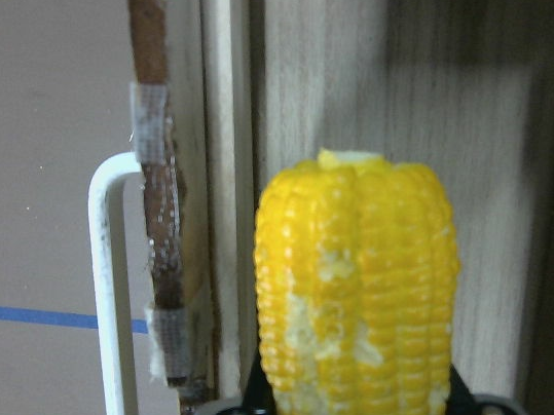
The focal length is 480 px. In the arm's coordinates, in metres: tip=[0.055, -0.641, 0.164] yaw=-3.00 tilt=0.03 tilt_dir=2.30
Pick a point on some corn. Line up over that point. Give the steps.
Corn: pixel (357, 265)
Where the gripper would land: (337, 312)
Gap right in the image ~ -0.001 m
Gap up in the image ~ 0.050 m
Image right, in the arm's axes = (cos(yaw), sin(yaw)) = (cos(-3.00), sin(-3.00)) = (-0.990, -0.141)
Image up, in the arm's axes = (-sin(yaw), cos(yaw)) = (0.141, -0.990)
Move = gap right * image right + gap up * image up = -0.001 * (-0.990, -0.141) + 0.050 * (0.141, -0.990) = (0.008, -0.049) m
Goal = tip + move = (0.055, -0.641) + (0.008, -0.049) = (0.063, -0.690) m
Length of the move = sqrt(0.008**2 + (-0.049)**2) = 0.050 m
Lined up to begin with (within 0.02 m)? 0.050 >= 0.02, so no
